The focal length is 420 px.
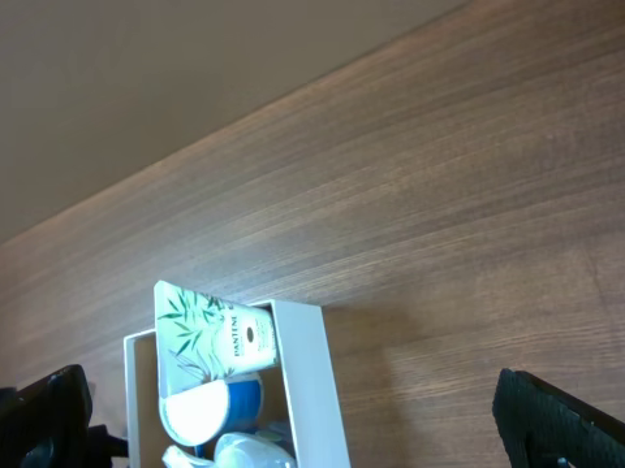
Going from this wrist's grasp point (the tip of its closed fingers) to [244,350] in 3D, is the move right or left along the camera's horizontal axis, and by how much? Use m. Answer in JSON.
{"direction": "left", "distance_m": 0.051}

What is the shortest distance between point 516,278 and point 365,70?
288 mm

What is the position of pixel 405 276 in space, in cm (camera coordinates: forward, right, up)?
(42.8, 9.4, -4.3)

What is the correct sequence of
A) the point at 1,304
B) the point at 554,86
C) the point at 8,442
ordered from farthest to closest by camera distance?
the point at 1,304 → the point at 554,86 → the point at 8,442

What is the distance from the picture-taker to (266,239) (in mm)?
509

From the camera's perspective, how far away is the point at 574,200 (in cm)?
37.8

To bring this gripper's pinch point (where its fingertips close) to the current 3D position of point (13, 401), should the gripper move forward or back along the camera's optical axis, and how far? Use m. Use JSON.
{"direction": "back", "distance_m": 0.023}

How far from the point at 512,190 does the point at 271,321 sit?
0.256 metres

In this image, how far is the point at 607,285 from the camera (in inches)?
13.96

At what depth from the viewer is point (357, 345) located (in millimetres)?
434

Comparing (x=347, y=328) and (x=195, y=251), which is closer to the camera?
(x=347, y=328)

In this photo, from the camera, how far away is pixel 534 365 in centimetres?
36.4

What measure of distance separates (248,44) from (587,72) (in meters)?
0.338

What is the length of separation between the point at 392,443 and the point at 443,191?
9.84 inches

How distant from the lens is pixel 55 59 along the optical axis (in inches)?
16.59

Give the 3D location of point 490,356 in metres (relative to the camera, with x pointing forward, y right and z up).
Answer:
(0.380, 0.159, -0.110)

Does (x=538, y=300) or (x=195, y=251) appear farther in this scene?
(x=195, y=251)

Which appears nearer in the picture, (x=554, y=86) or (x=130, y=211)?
(x=554, y=86)

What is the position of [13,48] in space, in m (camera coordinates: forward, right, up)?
(0.401, -0.292, 0.181)

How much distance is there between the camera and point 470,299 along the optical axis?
1.304ft

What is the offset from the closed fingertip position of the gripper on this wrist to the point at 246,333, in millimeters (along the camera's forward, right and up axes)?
(243, -50, -45)

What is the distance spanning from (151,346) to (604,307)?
0.425 metres

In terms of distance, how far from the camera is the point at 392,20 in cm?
46.5

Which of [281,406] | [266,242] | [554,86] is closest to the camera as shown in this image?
[554,86]

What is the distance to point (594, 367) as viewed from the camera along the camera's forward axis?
34.6 cm

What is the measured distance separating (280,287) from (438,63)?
1.000 ft

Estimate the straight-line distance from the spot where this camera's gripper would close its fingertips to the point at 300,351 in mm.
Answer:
298
